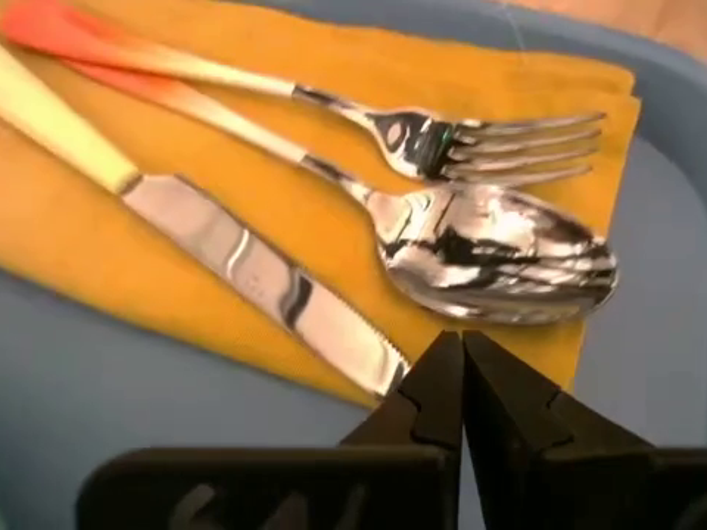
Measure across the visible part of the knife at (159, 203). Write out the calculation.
Actual size ≈ 1.5 cm
Endpoints: (147, 221), (181, 176)
Size in the image = sqrt((181 - 147)^2 + (221 - 176)^2) = 56 px
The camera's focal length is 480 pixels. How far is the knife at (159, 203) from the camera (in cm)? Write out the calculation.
Distance = focal length * actual size / size in the image = 480 * 1.5 / 56 = 12.9 cm
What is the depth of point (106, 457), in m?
0.115
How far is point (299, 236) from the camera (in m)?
0.132
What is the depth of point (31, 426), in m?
0.118
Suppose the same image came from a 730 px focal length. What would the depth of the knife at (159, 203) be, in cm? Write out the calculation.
Distance = focal length * actual size / size in the image = 730 * 1.5 / 56 = 19.6 cm
